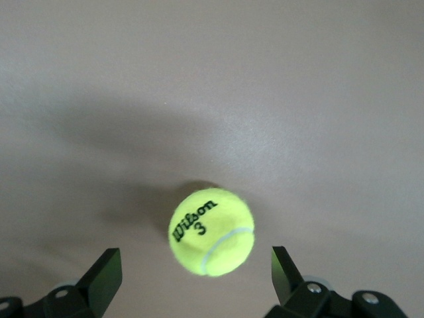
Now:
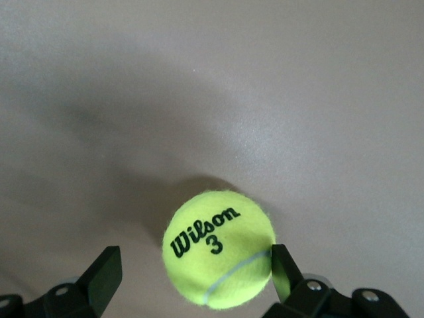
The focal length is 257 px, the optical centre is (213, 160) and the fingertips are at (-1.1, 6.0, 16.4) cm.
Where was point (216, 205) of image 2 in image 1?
[200, 200]
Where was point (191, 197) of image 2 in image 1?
[184, 198]
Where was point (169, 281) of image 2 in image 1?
[176, 262]
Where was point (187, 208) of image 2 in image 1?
[181, 206]
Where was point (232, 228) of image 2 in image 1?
[212, 215]
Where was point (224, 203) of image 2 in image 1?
[205, 197]
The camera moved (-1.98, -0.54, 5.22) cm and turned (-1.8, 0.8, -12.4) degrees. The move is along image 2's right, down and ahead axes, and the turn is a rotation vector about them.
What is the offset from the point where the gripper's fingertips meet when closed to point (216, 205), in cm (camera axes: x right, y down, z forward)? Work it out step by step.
Same point in image 1: (200, 200)
Lens distortion: small
With the camera's turn undone = (200, 200) rotated by (1.8, -0.8, 12.4) degrees = (189, 188)
Disparity in x = 189 - 216 = -27 px
Pixels from centre = 189 - 213 = -24 px
Depth = (focal length * move right - pixels from centre * move ahead) / disparity = (257 * (-1.98) - (-24) * 5.22) / (-27) = (-508.86 - (-125.28)) / (-27) = -383.58 / (-27) = 14.2 cm
Right of the camera = (x - centre x) * depth / focal length = (216 - 213) * 14.2 / 257 = 0.2 cm
Down from the camera = (y - centre y) * depth / focal length = (205 - 160) * 14.2 / 257 = 2.5 cm
Offset = (right, down, depth) - fingertips = (0.2, 2.5, 14.2) - (-1.1, 6.0, 16.4) = (1.3, -3.5, -2.2) cm
Would closing now pinch that exact spot? no
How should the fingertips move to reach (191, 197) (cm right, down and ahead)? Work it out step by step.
Same point in image 1: (184, 198)
Lens distortion: small
With the camera's turn undone = (184, 198) rotated by (1.8, -0.8, 12.4) degrees = (174, 182)
Disparity in x = 174 - 191 = -17 px
Pixels from centre = 174 - 213 = -39 px
Depth = (focal length * move right - pixels from centre * move ahead) / disparity = (257 * (-1.98) - (-39) * 5.22) / (-17) = (-508.86 - (-203.58)) / (-17) = -305.28 / (-17) = 18.0 cm
Right of the camera = (x - centre x) * depth / focal length = (191 - 213) * 18.0 / 257 = -1.5 cm
Down from the camera = (y - centre y) * depth / focal length = (197 - 160) * 18.0 / 257 = 2.6 cm
Offset = (right, down, depth) - fingertips = (-1.5, 2.6, 18.0) - (-1.1, 6.0, 16.4) = (-0.4, -3.4, 1.6) cm
Would closing now pinch that exact spot? no
